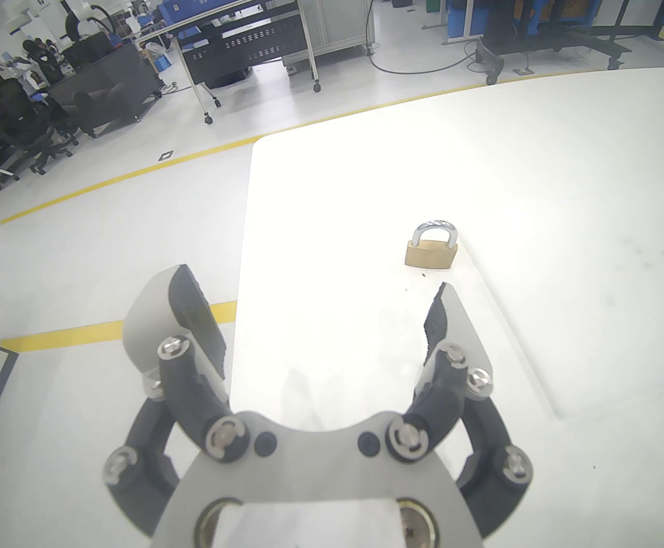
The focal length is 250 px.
Prompt: What distance is the spot at (411, 175) from the camera at?
Response: ~335 mm.

Prompt: For this image, determine the depth of the padlock.
Response: ~237 mm.

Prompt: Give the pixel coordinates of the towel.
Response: I can't see the towel here.

Prompt: Say whether the spot at (269, 58) is located less than 900 mm from the camera that shot this. (Y/N)
Response: N.

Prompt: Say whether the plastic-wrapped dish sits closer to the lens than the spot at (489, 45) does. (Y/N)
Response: I'd need a view that shows the plastic-wrapped dish, and this one doesn't.

